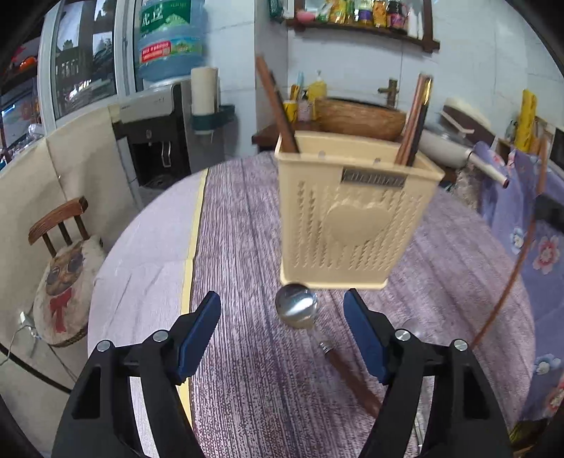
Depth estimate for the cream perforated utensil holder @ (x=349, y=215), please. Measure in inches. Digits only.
6.7
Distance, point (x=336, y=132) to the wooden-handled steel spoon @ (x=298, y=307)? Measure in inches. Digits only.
27.9
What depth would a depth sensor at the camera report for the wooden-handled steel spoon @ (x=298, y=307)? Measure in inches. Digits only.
8.2
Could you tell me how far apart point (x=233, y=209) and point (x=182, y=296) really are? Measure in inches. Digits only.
7.2
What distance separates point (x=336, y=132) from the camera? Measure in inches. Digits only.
28.4
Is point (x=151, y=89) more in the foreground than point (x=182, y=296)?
no
